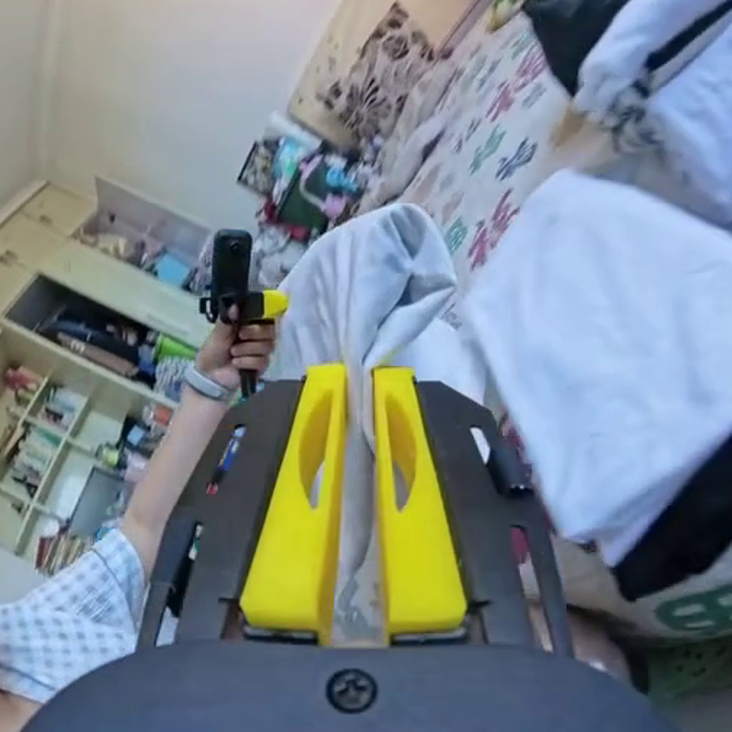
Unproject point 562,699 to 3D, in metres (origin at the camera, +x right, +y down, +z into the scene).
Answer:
(0.027, 0.045, 0.040)

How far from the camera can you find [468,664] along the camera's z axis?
0.046m

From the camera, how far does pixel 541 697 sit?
4.1 cm

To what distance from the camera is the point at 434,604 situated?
59mm

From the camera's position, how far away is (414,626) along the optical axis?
5.7 cm

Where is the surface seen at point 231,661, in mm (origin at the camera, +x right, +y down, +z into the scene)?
(-18, 40, 45)

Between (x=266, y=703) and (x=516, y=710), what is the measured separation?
3.3cm

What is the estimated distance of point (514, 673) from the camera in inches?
1.73

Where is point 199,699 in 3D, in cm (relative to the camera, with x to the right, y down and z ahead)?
(-2.2, 4.4, 4.0)

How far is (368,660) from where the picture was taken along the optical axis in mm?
47

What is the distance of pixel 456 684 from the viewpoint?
0.142 ft

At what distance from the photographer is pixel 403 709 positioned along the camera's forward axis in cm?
4.1

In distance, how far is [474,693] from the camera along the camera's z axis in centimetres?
4.2
